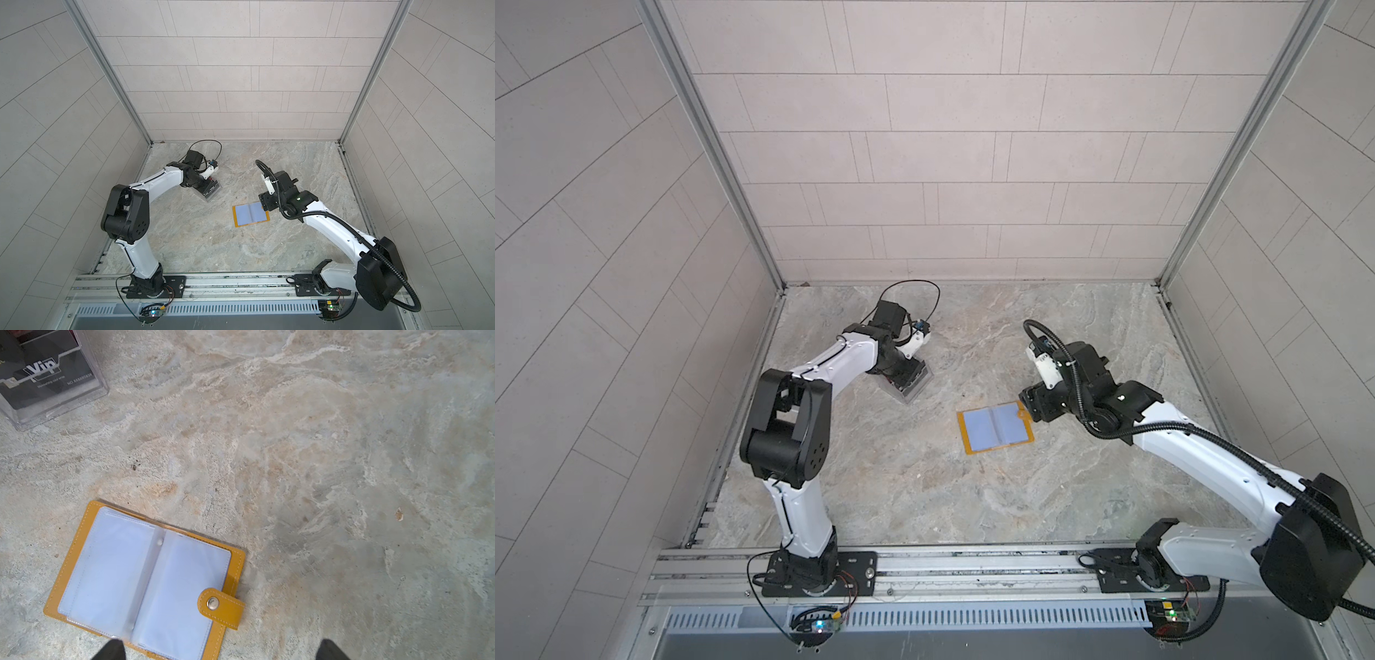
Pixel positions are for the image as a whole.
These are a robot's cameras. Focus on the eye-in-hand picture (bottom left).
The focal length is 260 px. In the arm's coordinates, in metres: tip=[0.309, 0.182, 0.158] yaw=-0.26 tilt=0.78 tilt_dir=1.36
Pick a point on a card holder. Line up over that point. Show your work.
Card holder: at (146, 589)
Going straight down, the gripper lands at: (220, 622)
Offset right in the image: about -0.066 m
Offset up in the image: about 0.024 m
Image right, in the arm's axes = (cos(yaw), sin(yaw)) = (cos(-0.26), sin(-0.26)) = (0.966, -0.257)
Image up, in the arm's axes = (-sin(yaw), cos(yaw)) = (0.257, 0.966)
Move = offset right * image right + offset up * image up = -0.066 * (0.966, -0.257) + 0.024 * (0.257, 0.966) = (-0.058, 0.040) m
Target = tip + move = (0.309, 0.182) + (-0.058, 0.040) = (0.251, 0.222) m
Distance to move = sqrt((-0.058)^2 + 0.040^2) = 0.070 m
Already lined up (within 0.02 m)? 0.070 >= 0.02, so no
